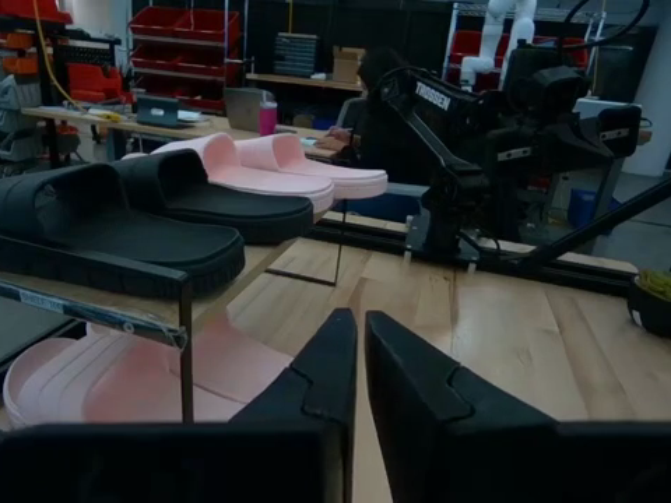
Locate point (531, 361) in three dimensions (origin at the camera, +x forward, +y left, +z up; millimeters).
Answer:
(538, -231, -129)

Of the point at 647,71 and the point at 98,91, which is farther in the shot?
the point at 647,71

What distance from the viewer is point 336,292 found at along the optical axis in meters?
0.653

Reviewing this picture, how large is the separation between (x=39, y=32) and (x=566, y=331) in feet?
10.117

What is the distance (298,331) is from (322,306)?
7.1cm

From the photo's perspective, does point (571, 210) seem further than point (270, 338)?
Yes

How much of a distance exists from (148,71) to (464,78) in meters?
3.780

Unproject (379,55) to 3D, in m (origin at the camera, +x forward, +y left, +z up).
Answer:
(0.835, -0.080, 0.361)

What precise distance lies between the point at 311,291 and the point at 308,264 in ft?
0.294

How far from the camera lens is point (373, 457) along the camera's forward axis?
0.378 m

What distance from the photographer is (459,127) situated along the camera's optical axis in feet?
2.304

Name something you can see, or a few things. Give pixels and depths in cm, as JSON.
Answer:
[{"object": "black slides", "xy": [94, 231], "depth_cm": 30.0}]

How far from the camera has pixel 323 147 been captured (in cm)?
215.0

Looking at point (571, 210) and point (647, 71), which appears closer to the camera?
point (571, 210)

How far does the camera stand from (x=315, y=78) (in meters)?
4.481

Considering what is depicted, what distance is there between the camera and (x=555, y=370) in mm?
525

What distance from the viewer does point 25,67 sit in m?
2.534

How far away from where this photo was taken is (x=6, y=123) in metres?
2.646
